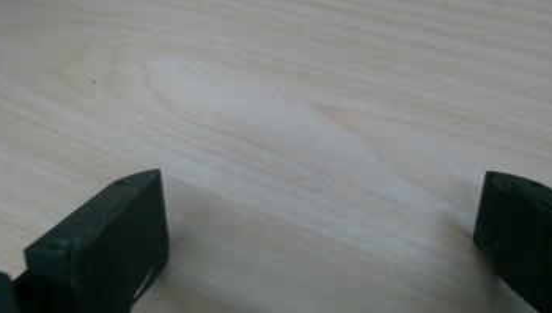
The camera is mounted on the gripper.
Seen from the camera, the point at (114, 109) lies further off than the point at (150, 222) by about 2in.
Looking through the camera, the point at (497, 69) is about 5in away.
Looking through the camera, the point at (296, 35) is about 5in away.
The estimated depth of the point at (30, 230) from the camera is 4in.
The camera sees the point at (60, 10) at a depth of 6in.
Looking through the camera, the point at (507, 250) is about 3in away.
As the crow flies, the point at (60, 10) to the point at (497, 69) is 7in.
